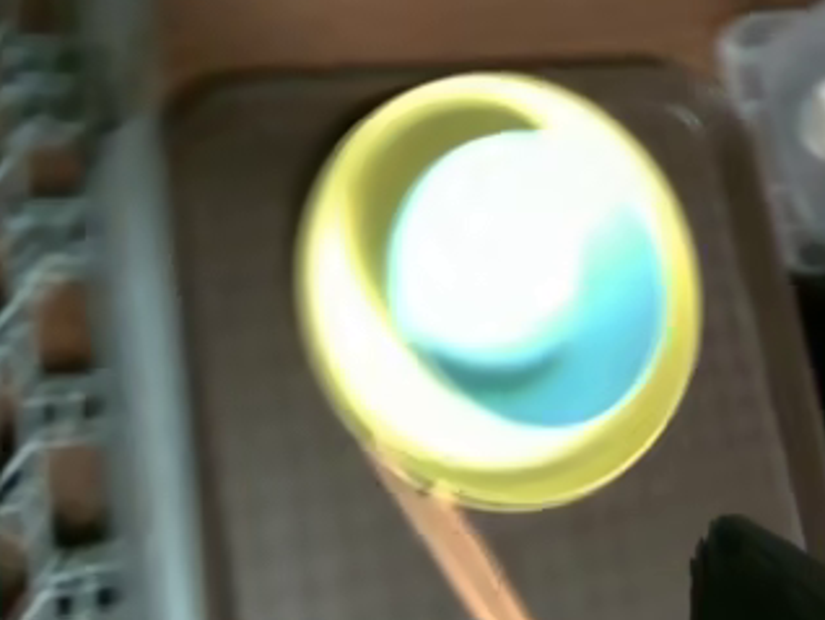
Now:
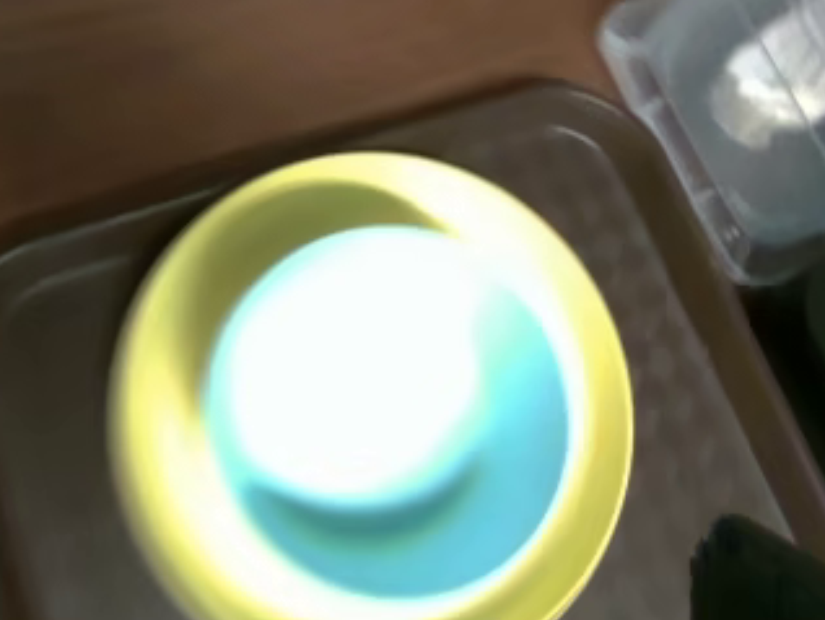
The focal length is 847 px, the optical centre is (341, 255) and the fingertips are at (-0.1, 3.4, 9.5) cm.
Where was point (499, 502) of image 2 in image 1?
[575, 386]
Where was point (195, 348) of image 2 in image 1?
[380, 204]
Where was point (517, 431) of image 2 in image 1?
[602, 335]
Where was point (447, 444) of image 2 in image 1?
[541, 331]
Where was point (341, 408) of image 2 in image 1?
[471, 282]
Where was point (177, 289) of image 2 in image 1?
[373, 150]
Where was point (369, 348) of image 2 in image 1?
[501, 240]
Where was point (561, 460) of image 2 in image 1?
[641, 361]
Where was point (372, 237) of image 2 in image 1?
[527, 148]
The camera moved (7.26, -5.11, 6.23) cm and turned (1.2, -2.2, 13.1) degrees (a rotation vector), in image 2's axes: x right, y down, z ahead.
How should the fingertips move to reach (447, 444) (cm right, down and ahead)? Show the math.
Same point in image 1: (541, 331)
Lens distortion: small
Corrected for the turn = (541, 331) rotated by (-1.2, 2.2, -13.1) degrees = (590, 298)
Parallax in y = 298 - 444 = -146 px
Pixels from centre = 298 - 255 = 43 px
Depth = (focal length * move down - pixels from centre * move ahead) / parallax = (847 * (-5.11) - 43 * 6.23) / (-146) = (-4328.17 - 267.89) / (-146) = -4596.06 / (-146) = 31.5 cm
Right of the camera = (x - centre x) * depth / focal length = (447 - 341) * 31.5 / 847 = 3.9 cm
Down from the camera = (y - centre y) * depth / focal length = (444 - 255) * 31.5 / 847 = 7.0 cm
From the fingertips = (right, down, depth) - fingertips = (3.9, 7.0, 31.5) - (-0.1, 3.4, 9.5) = (4.0, 3.6, 22.0) cm
If I closed now, would that point be between the fingertips? no
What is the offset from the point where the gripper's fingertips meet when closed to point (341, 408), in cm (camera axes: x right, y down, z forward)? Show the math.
Same point in image 1: (471, 282)
Lens distortion: small
Corrected for the turn = (471, 282) rotated by (-1.2, 2.2, -13.1) degrees = (509, 266)
Parallax in x = 509 - 341 = 168 px
Pixels from centre = 509 - 341 = 168 px
Depth = (focal length * move right - pixels from centre * move ahead) / parallax = (847 * 7.26 - 168 * 6.23) / 168 = (6149.22 - 1046.64) / 168 = 5102.58 / 168 = 30.4 cm
Right of the camera = (x - centre x) * depth / focal length = (341 - 341) * 30.4 / 847 = 0.0 cm
Down from the camera = (y - centre y) * depth / focal length = (408 - 255) * 30.4 / 847 = 5.5 cm
From the fingertips = (right, down, depth) - fingertips = (0.0, 5.5, 30.4) - (-0.1, 3.4, 9.5) = (0.1, 2.1, 20.9) cm
If I closed now, would that point be between the fingertips? no
